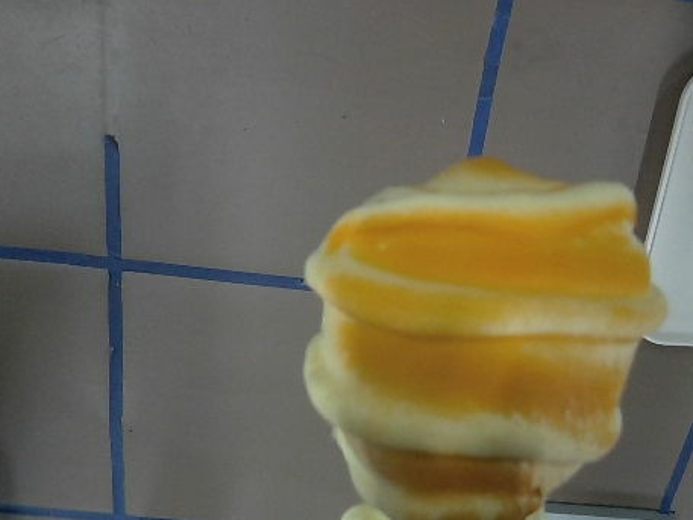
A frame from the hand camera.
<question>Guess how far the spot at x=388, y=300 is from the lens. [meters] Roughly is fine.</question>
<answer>The spot at x=388, y=300 sits about 0.12 m away.</answer>
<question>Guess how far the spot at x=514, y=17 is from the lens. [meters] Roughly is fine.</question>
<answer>The spot at x=514, y=17 sits about 0.45 m away.</answer>
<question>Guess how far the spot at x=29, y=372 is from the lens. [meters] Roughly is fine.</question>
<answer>The spot at x=29, y=372 sits about 0.57 m away.</answer>
